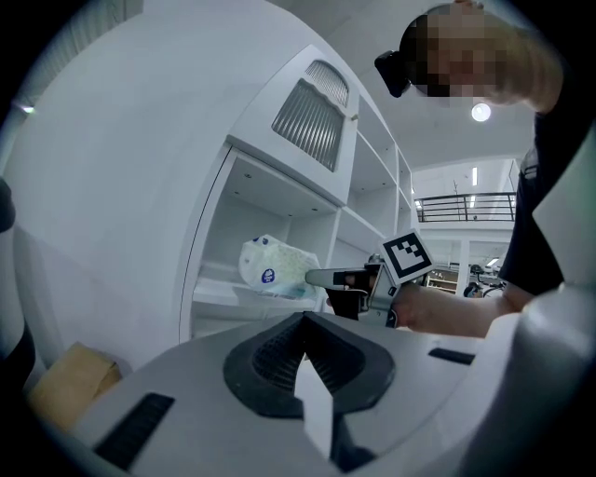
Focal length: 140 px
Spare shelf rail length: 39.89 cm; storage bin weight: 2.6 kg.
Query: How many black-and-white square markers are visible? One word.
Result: One
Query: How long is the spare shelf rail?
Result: The spare shelf rail is 39.89 cm long.
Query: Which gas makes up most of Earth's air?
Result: Nitrogen
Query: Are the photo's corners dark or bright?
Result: The corners of the photo are dark.
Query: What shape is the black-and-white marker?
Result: The black-and-white marker is square.
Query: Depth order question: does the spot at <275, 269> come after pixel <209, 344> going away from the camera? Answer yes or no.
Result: yes
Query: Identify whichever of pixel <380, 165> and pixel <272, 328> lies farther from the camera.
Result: pixel <380, 165>
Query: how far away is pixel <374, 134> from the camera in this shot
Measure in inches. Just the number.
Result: 25.2
